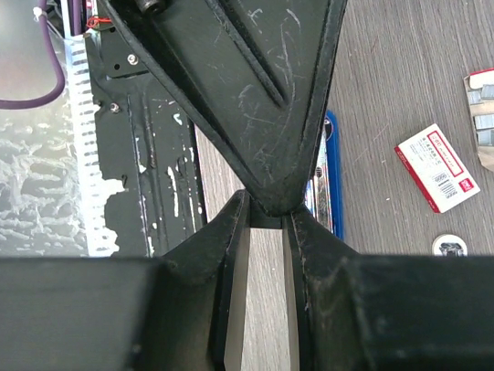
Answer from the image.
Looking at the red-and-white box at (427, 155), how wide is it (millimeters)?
40 mm
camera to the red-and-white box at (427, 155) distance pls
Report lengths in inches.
Depth: 12.1 in.
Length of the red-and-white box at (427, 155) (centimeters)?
I'd say 6.7 cm.
